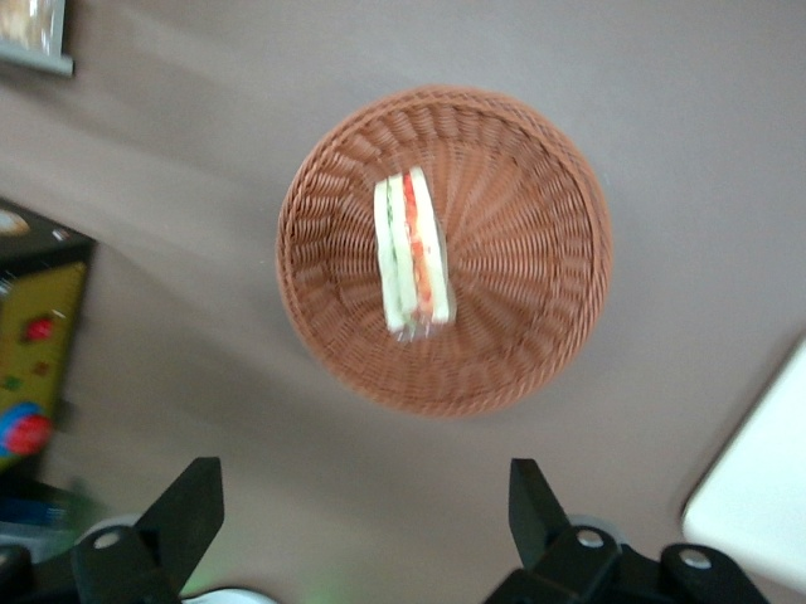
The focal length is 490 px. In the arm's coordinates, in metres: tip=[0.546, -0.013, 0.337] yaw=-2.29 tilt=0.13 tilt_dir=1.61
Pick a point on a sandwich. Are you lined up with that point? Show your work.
Sandwich: pixel (414, 252)
Going straight down, the gripper lands at: (415, 306)
Error right in the image ≈ -0.003 m
Error up in the image ≈ 0.036 m
Image right, in the arm's axes = (cos(yaw), sin(yaw)) = (cos(-2.29), sin(-2.29)) = (-0.659, -0.752)
Image up, in the arm's axes = (-sin(yaw), cos(yaw)) = (0.752, -0.659)
Move = error right × image right + error up × image up = -0.003 × (-0.659, -0.752) + 0.036 × (0.752, -0.659) = (0.029, -0.021) m
Goal = tip + move = (0.546, -0.013) + (0.029, -0.021) = (0.575, -0.034) m
Distance to move = √(0.029² + (-0.021)²) = 0.036 m
Lined up (within 0.02 m)? 0.036 ≥ 0.02, so no
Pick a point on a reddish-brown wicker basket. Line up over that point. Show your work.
Reddish-brown wicker basket: pixel (529, 252)
Going straight down, the gripper lands at: (415, 306)
Error right in the image ≈ 0.100 m
Error up in the image ≈ 0.025 m
Image right, in the arm's axes = (cos(yaw), sin(yaw)) = (cos(-2.29), sin(-2.29)) = (-0.659, -0.752)
Image up, in the arm's axes = (-sin(yaw), cos(yaw)) = (0.752, -0.659)
Move = error right × image right + error up × image up = 0.100 × (-0.659, -0.752) + 0.025 × (0.752, -0.659) = (-0.047, -0.092) m
Goal = tip + move = (0.546, -0.013) + (-0.047, -0.092) = (0.499, -0.105) m
Distance to move = √((-0.047)² + (-0.092)²) = 0.103 m
Lined up before the move (within 0.02 m)? 0.103 ≥ 0.02, so no
